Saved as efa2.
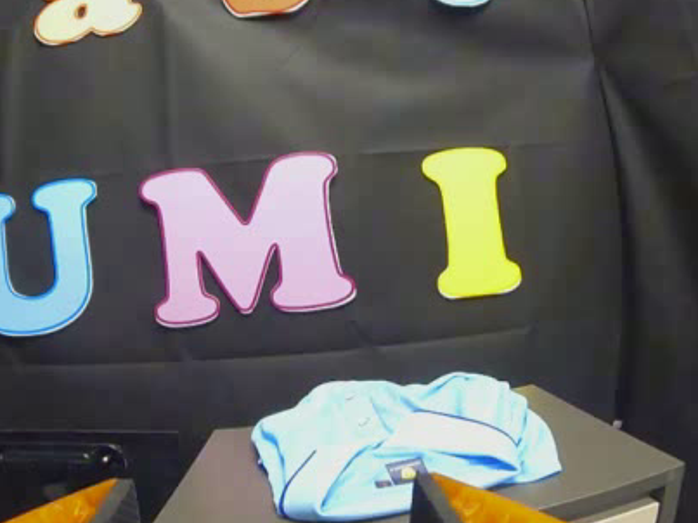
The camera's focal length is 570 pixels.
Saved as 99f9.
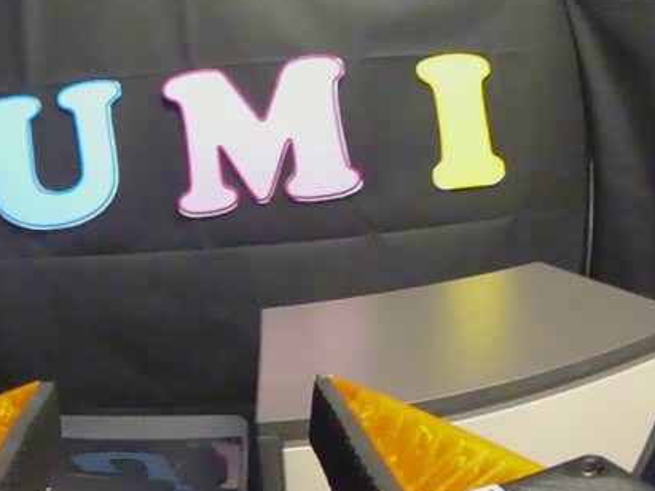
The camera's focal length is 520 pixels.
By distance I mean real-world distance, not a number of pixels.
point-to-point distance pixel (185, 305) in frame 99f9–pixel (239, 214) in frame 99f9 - 22.9 centimeters
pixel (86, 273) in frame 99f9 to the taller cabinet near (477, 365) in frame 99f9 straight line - 80.4 centimeters
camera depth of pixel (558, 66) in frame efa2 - 104.1 centimeters
